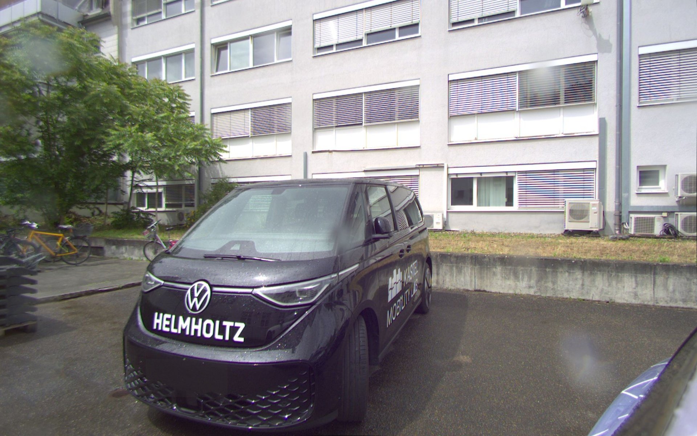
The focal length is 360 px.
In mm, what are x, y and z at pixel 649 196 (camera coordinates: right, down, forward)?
(8582, -477, 10120)

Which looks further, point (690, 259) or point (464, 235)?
point (464, 235)

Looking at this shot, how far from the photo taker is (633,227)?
10126 mm

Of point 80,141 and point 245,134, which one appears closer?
point 80,141

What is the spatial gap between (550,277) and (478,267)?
118 cm

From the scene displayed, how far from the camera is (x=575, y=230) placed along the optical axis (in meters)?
10.8

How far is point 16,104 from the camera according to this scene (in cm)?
1111

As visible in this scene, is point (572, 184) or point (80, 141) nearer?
point (572, 184)

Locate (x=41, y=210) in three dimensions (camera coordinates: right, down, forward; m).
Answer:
(-11.15, -0.10, 13.31)

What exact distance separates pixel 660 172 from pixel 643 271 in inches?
249

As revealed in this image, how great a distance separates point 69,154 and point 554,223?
1563cm

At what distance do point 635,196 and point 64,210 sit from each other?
1898 centimetres

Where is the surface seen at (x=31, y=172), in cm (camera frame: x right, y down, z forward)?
(-992, -125, 1144)

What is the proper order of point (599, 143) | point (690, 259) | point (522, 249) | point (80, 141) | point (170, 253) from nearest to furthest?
point (170, 253)
point (690, 259)
point (522, 249)
point (599, 143)
point (80, 141)

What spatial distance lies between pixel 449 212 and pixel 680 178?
19.8 feet

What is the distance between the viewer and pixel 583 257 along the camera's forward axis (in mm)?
6437

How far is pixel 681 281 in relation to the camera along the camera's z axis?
5629 millimetres

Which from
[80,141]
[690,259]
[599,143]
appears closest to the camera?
[690,259]

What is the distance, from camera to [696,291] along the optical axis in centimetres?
554

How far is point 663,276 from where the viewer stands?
18.7 feet

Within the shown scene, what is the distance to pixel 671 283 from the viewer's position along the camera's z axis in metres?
5.67

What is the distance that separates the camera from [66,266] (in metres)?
9.25

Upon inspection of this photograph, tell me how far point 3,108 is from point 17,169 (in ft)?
6.39
